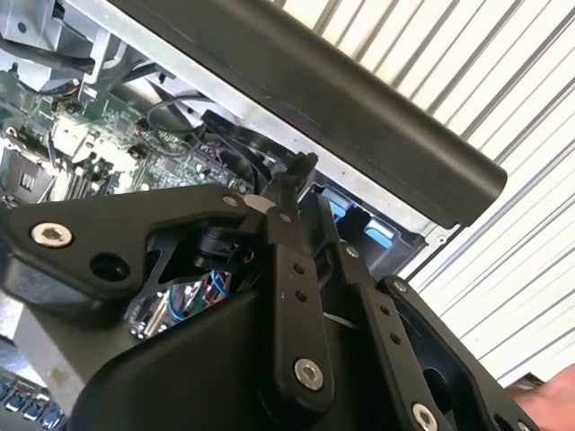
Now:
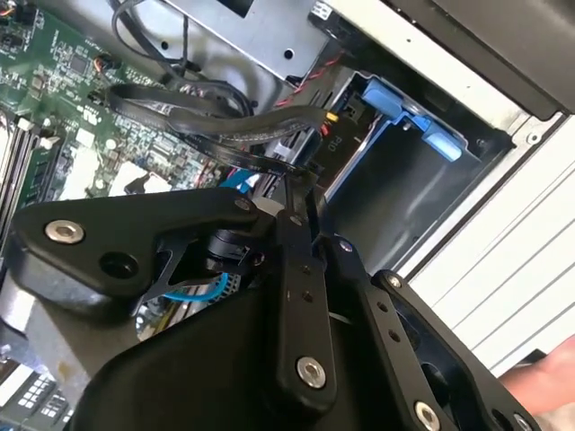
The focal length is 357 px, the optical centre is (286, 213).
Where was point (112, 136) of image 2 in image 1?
[146, 181]
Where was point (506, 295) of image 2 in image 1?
[487, 328]
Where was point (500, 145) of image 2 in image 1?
[420, 240]
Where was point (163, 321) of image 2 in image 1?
hidden
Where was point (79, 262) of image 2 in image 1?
on the gripper
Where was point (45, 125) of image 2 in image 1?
[95, 170]
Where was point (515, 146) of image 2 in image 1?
[427, 244]
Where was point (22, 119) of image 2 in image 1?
[78, 167]
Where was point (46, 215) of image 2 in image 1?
on the gripper
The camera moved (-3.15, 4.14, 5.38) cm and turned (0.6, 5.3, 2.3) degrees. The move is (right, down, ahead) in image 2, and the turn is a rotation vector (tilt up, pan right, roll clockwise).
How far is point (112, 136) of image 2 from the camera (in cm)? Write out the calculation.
In image 1: (146, 181)
Lens distortion: small
Corrected for the turn = (146, 181) rotated by (-0.6, -5.3, -2.3) degrees = (105, 190)
Shift in y = 190 - 136 = 54 px
Pixels from centre = 190 - 213 = -23 px
Depth = (focal length * move down - pixels from centre * move ahead) / shift = (357 * 4.14 - (-23) * 5.38) / 54 = (1477.98 - (-123.74)) / 54 = 1601.72 / 54 = 29.7 cm
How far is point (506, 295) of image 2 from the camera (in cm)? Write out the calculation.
In image 1: (487, 328)
Lens distortion: small
Corrected for the turn = (487, 328) rotated by (-0.6, -5.3, -2.3) degrees = (450, 320)
Shift in x = 450 - 506 = -56 px
Pixels from centre = 450 - 286 = 164 px
Depth = (focal length * move right - pixels from centre * move ahead) / shift = (357 * (-3.15) - 164 * 5.38) / (-56) = (-1124.55 - 882.32) / (-56) = -2006.87 / (-56) = 35.8 cm
